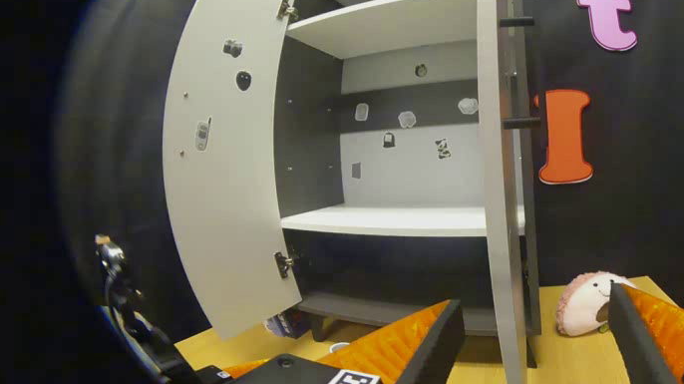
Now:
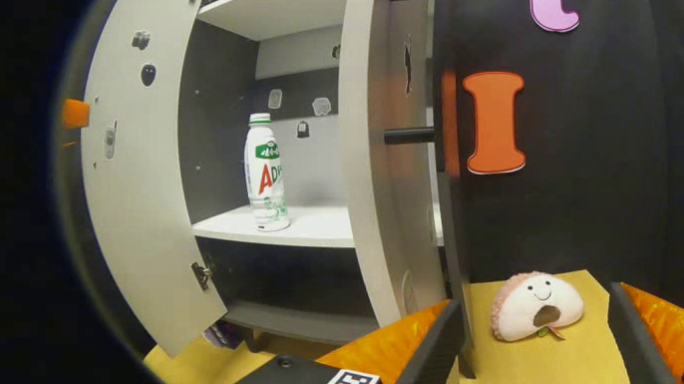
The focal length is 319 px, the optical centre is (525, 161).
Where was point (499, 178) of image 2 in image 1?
[569, 187]
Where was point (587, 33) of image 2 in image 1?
[645, 50]
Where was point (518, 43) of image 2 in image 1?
[582, 62]
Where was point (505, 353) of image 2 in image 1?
[565, 346]
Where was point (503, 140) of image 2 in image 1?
[571, 152]
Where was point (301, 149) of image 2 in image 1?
[386, 157]
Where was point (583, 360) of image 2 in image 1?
hidden
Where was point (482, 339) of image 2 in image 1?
[545, 333]
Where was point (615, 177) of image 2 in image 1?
[677, 185]
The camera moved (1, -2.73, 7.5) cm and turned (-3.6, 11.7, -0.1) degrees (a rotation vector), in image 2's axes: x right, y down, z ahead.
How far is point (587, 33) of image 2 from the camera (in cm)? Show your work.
In image 1: (645, 50)
Lens distortion: too large to triangulate
Depth: about 88.4 cm
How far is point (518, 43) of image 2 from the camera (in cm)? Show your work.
In image 1: (582, 62)
Lens distortion: too large to triangulate
Depth: about 84.0 cm
